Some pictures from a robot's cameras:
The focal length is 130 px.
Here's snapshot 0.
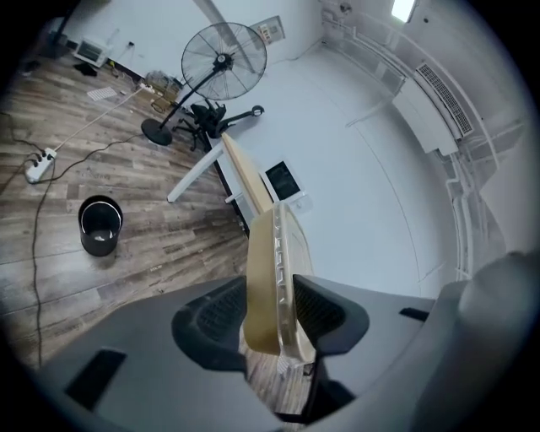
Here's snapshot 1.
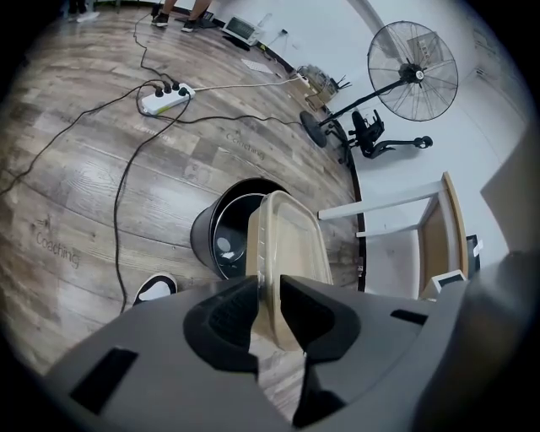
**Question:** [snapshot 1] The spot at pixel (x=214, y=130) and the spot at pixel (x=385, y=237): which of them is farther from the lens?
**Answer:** the spot at pixel (x=385, y=237)

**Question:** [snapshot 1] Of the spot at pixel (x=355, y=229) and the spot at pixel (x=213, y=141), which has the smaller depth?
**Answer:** the spot at pixel (x=213, y=141)

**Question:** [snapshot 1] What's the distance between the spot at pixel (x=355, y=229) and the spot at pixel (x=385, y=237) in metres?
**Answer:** ~0.39 m

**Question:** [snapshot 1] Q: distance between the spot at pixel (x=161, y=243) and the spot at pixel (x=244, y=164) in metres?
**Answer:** ~0.46 m

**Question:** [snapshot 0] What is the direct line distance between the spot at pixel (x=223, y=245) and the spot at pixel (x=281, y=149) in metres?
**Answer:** ~1.59 m

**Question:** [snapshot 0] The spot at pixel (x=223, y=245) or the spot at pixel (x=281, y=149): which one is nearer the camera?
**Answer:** the spot at pixel (x=223, y=245)

